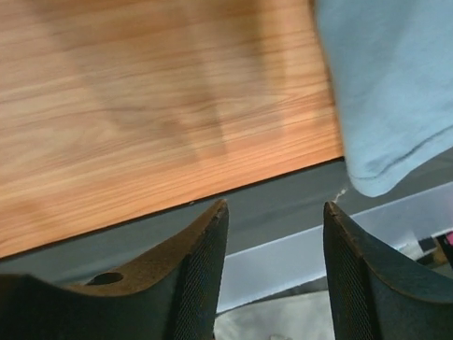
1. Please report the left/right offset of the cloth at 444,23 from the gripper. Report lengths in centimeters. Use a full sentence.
The left/right gap between the gripper fingers and the cloth at 444,23 measures 5.8 cm right.
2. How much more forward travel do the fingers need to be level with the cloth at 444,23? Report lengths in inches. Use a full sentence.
The forward distance from the fingertips along the gripper's axis to the cloth at 444,23 is 1.4 in.
